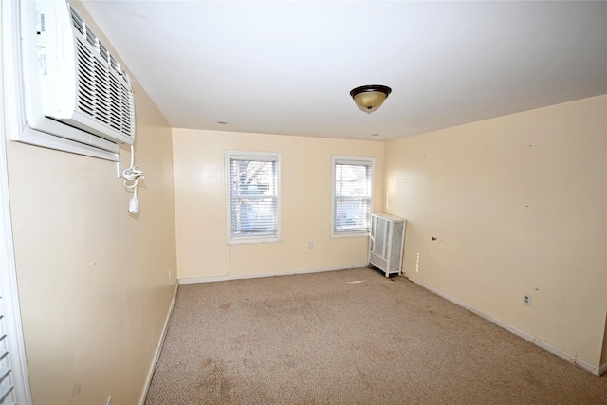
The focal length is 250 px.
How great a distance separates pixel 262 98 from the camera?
2.15m

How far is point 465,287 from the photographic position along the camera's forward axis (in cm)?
304

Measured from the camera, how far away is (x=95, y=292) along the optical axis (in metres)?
1.12

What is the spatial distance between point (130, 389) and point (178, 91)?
2.11m

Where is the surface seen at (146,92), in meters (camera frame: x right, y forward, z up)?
(-1.30, 2.04, 0.91)

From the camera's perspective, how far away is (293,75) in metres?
1.68

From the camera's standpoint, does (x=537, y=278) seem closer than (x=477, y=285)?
Yes

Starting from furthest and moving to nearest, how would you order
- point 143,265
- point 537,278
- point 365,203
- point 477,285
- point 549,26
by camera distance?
point 365,203, point 477,285, point 537,278, point 143,265, point 549,26

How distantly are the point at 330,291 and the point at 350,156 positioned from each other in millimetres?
2249

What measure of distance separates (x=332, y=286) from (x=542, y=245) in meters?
2.41

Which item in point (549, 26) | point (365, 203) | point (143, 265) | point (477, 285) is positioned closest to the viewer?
point (549, 26)

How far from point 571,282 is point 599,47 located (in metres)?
1.87

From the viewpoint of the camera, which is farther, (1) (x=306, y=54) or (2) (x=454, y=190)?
(2) (x=454, y=190)

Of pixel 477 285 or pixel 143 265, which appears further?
pixel 477 285

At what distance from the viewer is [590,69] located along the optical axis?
60.1 inches

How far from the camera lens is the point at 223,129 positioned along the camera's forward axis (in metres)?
3.52

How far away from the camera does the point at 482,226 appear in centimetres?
283

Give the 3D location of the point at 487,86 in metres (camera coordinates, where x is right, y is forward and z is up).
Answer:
(1.35, 1.82, 0.85)

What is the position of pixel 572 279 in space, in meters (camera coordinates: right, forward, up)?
(2.31, 2.12, -0.66)

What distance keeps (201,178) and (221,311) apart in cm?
186

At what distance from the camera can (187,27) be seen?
1.17 m

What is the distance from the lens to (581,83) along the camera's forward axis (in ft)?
5.69

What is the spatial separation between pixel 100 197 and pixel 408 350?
263 centimetres
